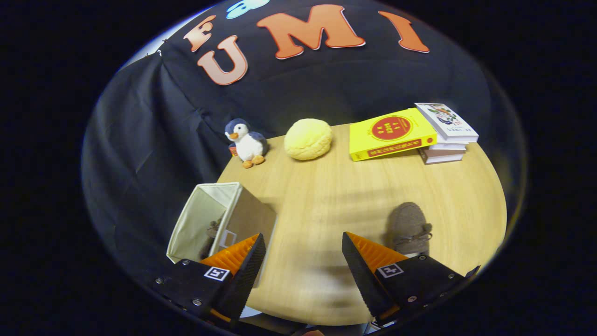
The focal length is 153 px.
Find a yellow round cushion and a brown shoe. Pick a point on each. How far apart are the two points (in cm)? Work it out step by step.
Yellow round cushion: at (307, 138), depth ≈ 45.4 cm
Brown shoe: at (409, 226), depth ≈ 21.3 cm
Offset across the image ≈ 29.2 cm
Depth offset = 45.4 - 21.3 = 24.1 cm
Total distance = √(offset across the image² + depth offset²) = √(29.2² + 24.1²) = 37.9 cm
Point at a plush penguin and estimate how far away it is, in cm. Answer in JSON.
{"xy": [245, 142], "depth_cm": 57.1}
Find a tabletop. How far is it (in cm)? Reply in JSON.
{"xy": [326, 196], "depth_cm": 40.2}
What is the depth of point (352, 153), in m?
0.426
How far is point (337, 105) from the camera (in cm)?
59.3
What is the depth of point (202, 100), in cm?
72.4
